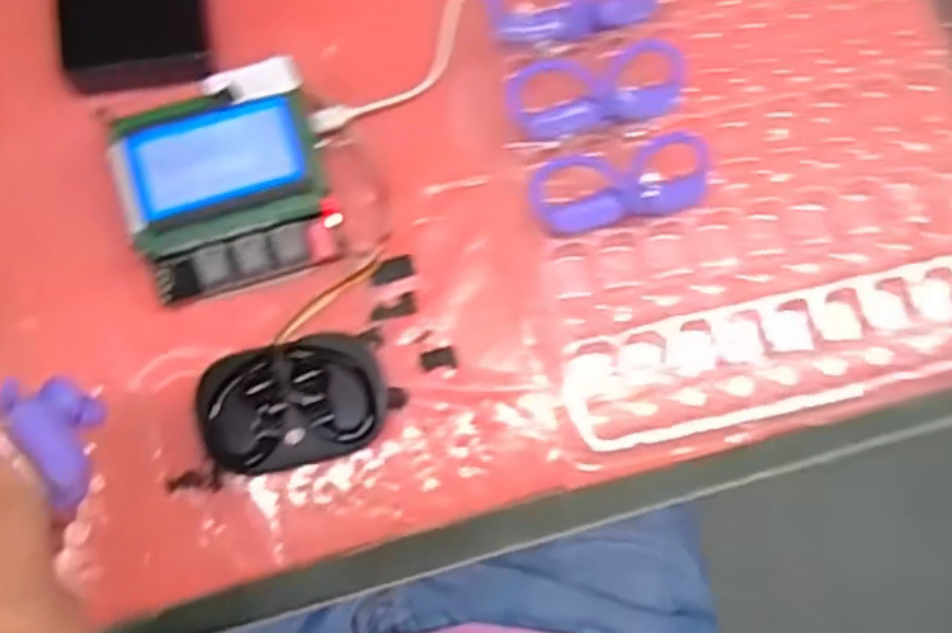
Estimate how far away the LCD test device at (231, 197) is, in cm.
43.1
